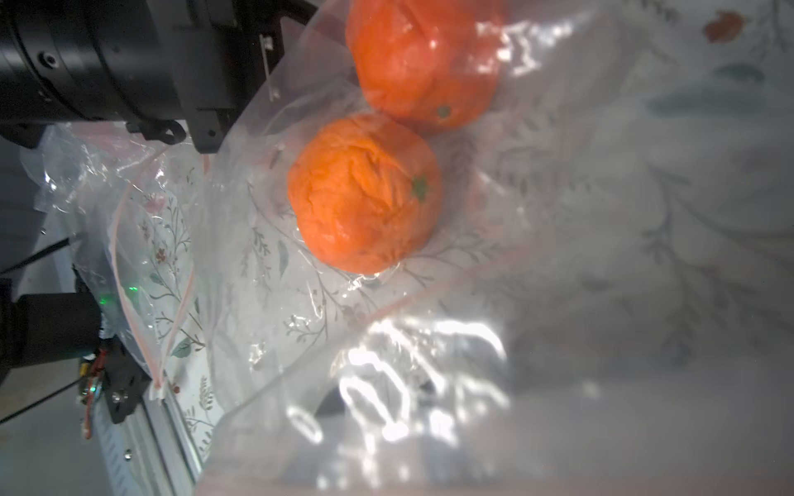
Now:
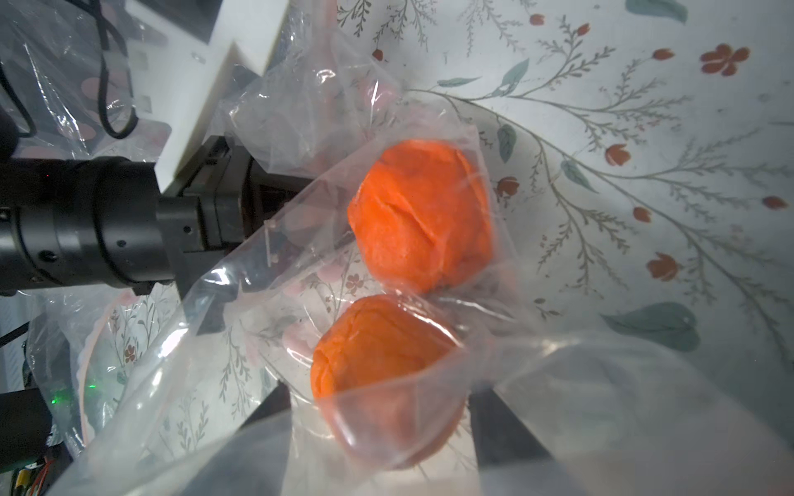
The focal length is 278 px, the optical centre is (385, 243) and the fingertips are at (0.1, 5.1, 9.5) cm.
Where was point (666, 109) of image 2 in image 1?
out of view
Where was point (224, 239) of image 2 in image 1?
[212, 17]
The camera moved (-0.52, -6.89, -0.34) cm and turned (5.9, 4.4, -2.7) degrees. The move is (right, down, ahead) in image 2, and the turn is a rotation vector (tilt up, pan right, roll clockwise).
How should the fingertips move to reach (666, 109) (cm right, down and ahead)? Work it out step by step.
Same point in image 1: out of view, so can't triangulate
Depth by eye ~ 14.0 cm
Right of the camera ~ 14.2 cm
Down from the camera ~ -6.3 cm
From the fingertips = (right, down, depth) - fingertips = (14.2, -6.3, 14.0) - (0.1, 5.1, 9.5) = (14.1, -11.4, 4.5) cm
Would closing now pinch that exact spot? no
